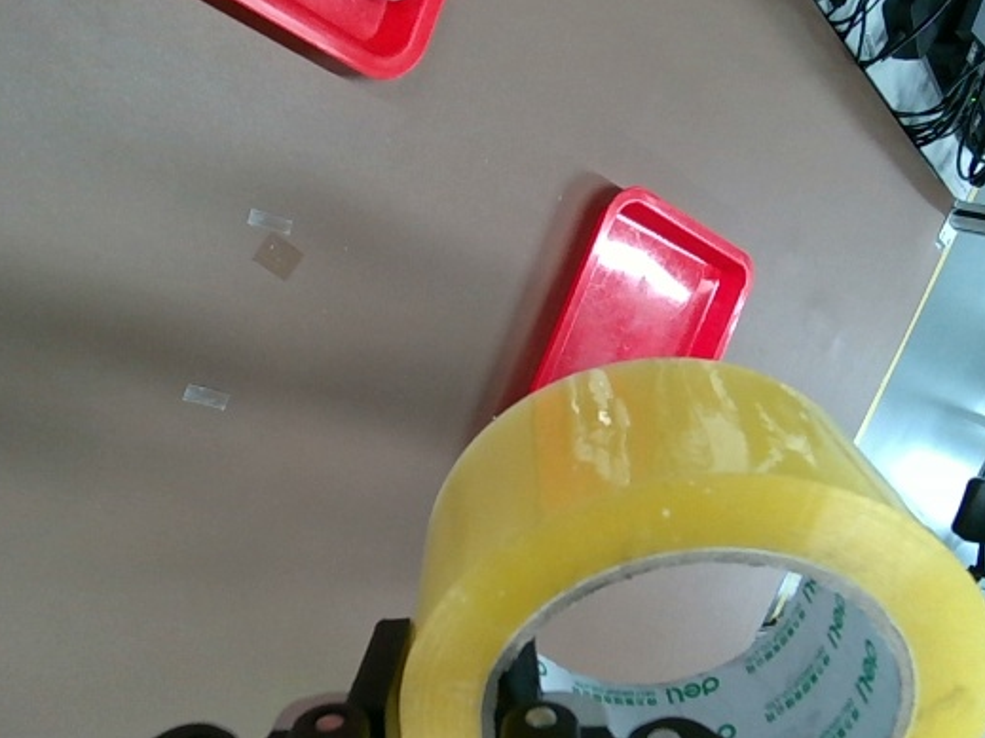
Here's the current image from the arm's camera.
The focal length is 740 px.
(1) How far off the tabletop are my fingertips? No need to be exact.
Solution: 16 inches
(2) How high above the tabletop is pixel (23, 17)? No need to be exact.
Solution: 0 inches
